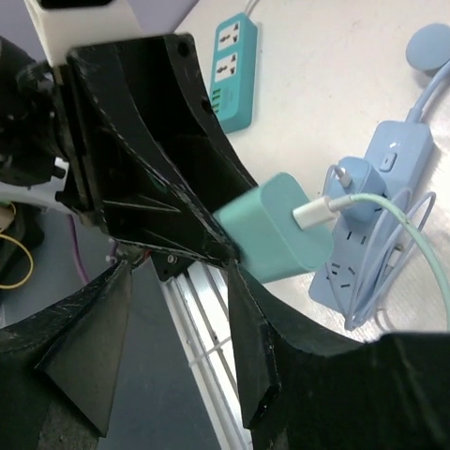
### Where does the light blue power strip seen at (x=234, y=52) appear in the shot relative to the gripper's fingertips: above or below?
above

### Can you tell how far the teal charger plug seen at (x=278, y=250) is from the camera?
about 15 centimetres

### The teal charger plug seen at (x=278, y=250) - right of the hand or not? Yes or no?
yes

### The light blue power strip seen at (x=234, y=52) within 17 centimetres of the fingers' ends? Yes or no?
no

